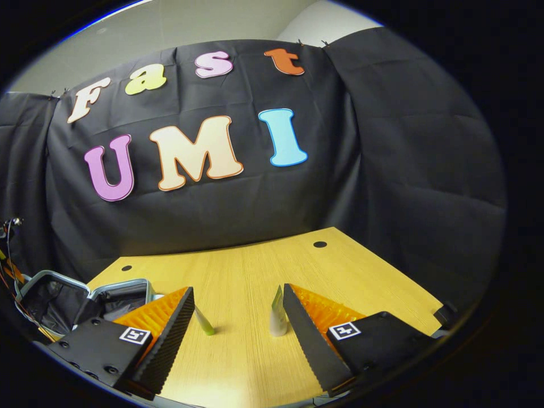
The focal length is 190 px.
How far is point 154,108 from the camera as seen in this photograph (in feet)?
2.109

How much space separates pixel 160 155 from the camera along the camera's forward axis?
0.680 m

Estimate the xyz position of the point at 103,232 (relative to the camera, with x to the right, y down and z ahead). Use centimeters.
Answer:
(-87.7, 16.9, 64.1)

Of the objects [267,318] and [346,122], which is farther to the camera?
[346,122]

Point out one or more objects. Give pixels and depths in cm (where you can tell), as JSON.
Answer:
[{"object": "white tube", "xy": [277, 317], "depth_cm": 28.0}, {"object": "table", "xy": [248, 266], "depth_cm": 64.2}, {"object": "open suitcase", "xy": [67, 300]}, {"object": "green-tipped tube", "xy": [204, 323], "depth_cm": 28.9}]

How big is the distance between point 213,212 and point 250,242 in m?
0.237

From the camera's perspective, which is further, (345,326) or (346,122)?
(346,122)

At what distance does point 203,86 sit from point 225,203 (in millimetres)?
705

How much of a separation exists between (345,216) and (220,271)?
0.744 m

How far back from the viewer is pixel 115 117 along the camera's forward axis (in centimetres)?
57.1

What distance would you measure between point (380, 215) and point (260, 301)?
83.6cm

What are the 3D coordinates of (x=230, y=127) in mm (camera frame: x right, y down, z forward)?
(-176, -405, 765)

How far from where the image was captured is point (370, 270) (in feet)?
1.651

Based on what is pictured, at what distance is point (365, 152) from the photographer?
95.0 centimetres

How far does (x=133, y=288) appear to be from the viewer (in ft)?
1.262

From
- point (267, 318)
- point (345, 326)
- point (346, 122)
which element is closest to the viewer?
point (345, 326)

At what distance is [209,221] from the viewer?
0.776m

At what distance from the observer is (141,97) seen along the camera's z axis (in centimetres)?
60.6
